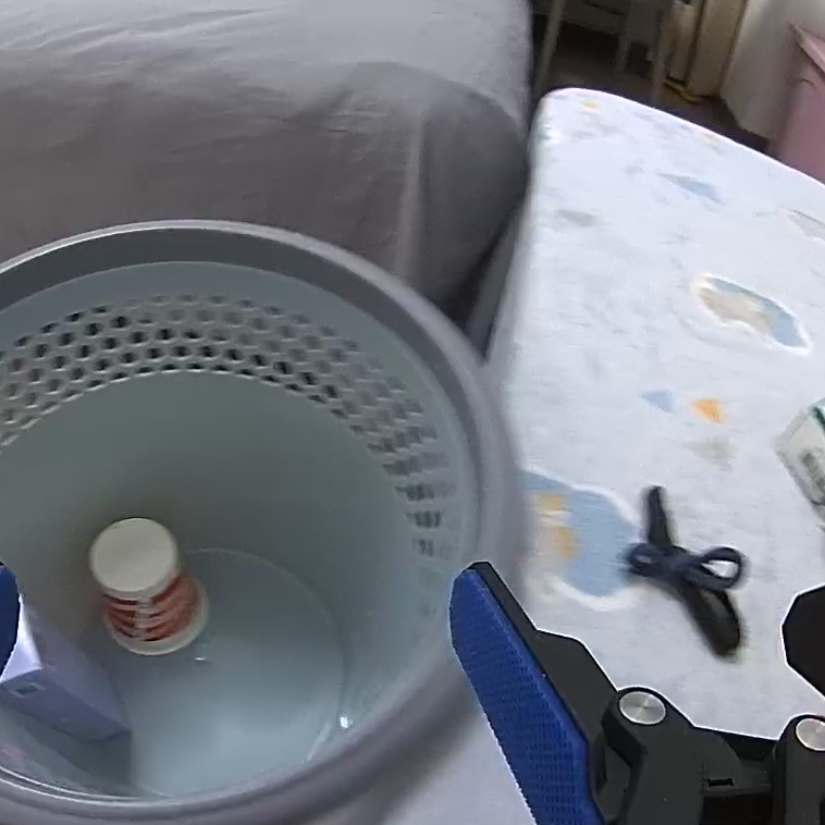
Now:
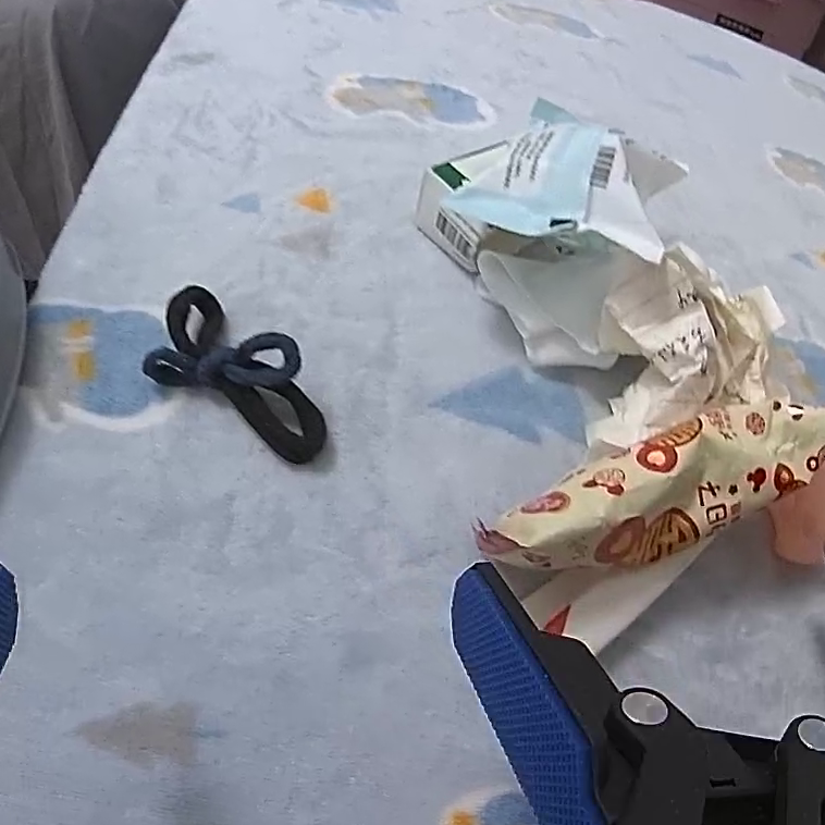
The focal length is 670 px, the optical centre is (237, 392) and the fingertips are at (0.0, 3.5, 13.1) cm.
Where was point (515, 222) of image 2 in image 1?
out of view
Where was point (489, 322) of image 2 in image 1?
out of view
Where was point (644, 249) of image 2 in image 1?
out of view
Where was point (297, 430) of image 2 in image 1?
[721, 627]
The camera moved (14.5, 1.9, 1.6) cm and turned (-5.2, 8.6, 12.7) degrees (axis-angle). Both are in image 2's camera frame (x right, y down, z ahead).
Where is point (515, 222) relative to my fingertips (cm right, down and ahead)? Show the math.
Same point in image 1: out of view, so can't triangulate
Depth ~ 19.5 cm
Right of the camera ~ 8.8 cm
Down from the camera ~ -5.4 cm
From the fingertips = (right, down, depth) - fingertips = (8.8, -5.4, 19.5) - (0.0, 3.5, 13.1) = (8.8, -8.9, 6.4) cm
Would closing now pinch that exact spot? no
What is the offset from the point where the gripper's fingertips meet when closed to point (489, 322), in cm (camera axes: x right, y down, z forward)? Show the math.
Same point in image 1: out of view, so can't triangulate
Depth ~ 23.2 cm
Right of the camera ~ 9.2 cm
Down from the camera ~ -2.6 cm
From the fingertips = (right, down, depth) - fingertips = (9.2, -2.6, 23.2) - (0.0, 3.5, 13.1) = (9.2, -6.1, 10.1) cm
Would closing now pinch that exact spot? no
